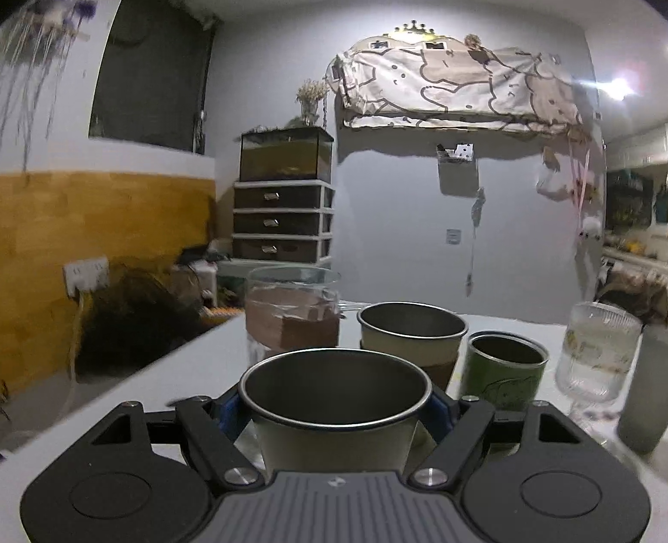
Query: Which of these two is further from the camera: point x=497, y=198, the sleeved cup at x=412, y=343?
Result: point x=497, y=198
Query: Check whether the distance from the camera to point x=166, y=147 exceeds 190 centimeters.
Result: no
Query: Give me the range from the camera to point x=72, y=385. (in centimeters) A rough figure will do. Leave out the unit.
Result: 60
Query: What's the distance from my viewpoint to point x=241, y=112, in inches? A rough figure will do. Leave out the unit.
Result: 50
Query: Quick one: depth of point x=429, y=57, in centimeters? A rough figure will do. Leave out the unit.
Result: 102
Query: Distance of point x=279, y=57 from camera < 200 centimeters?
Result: yes
